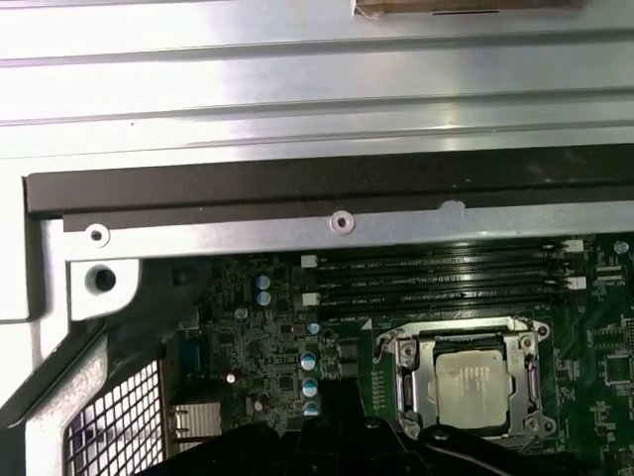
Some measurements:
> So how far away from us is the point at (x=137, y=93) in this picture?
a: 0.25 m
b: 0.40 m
a
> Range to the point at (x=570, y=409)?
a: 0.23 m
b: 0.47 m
a
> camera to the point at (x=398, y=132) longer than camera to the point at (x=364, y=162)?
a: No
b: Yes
b
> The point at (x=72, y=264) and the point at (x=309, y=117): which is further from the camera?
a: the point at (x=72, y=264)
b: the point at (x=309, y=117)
b
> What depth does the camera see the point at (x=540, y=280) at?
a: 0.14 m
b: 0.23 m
b
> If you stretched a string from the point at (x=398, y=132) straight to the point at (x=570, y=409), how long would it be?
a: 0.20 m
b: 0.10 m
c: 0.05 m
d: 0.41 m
a
